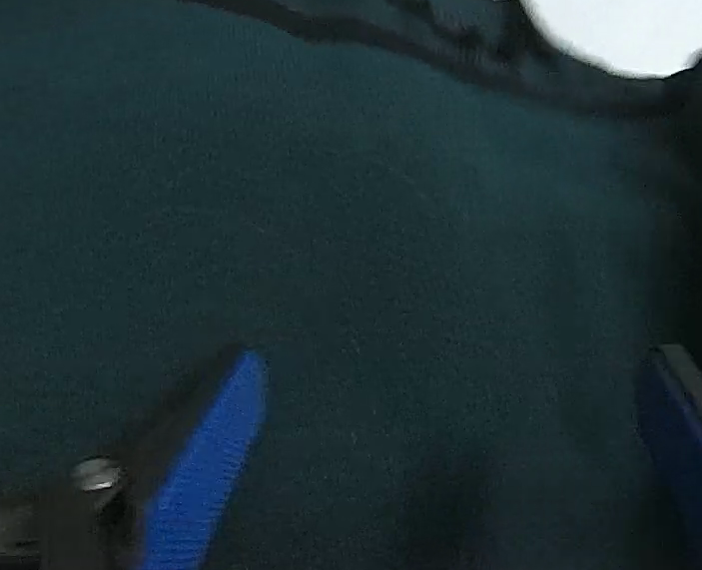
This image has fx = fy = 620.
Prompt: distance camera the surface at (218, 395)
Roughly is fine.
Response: 11 centimetres

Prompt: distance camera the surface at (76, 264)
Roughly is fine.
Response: 13 centimetres

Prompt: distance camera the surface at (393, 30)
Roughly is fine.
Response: 21 centimetres

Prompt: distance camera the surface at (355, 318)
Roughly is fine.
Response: 16 centimetres

